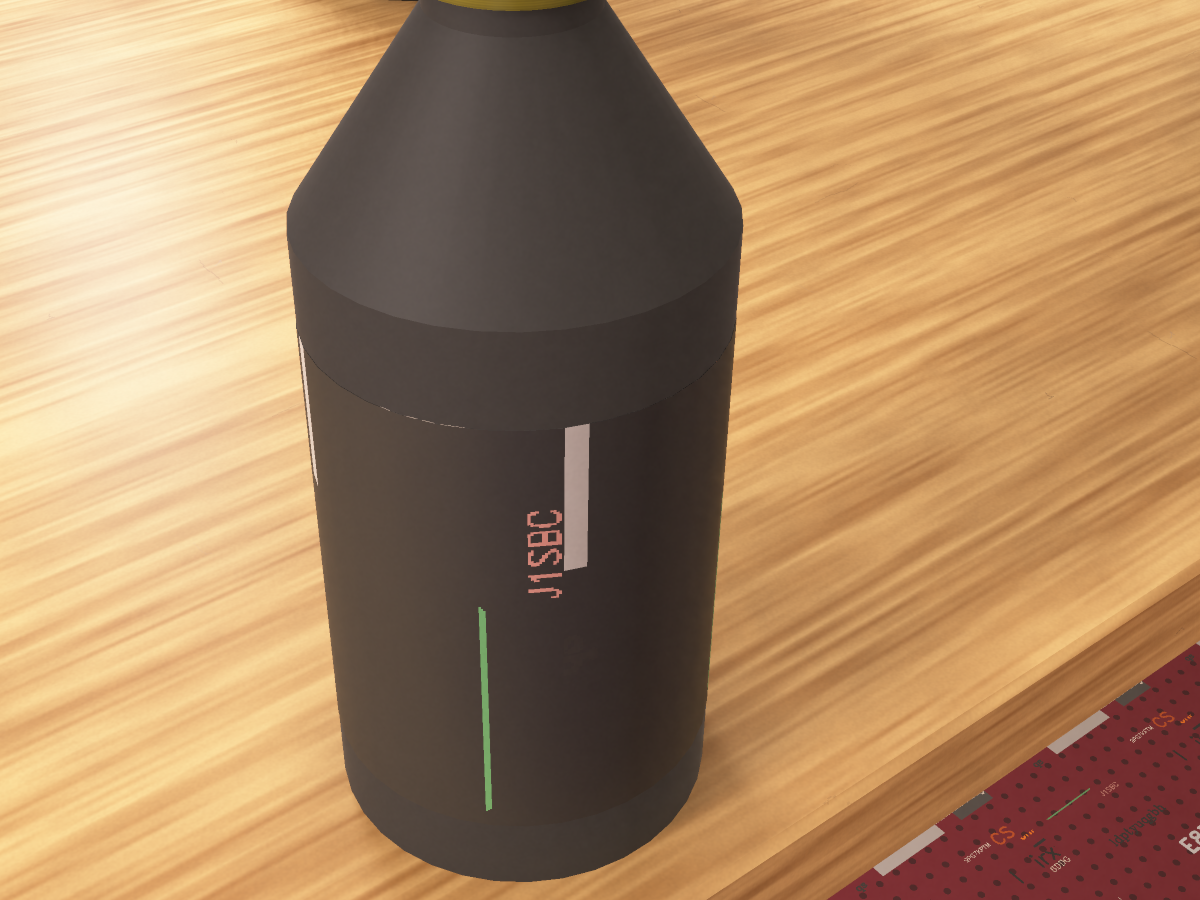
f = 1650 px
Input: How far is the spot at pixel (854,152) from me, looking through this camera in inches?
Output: 20.7
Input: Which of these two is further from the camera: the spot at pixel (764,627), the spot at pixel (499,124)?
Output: spot at pixel (764,627)
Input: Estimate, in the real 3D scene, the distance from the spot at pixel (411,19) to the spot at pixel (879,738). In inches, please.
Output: 6.6
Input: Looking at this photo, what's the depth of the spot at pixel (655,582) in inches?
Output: 10.3
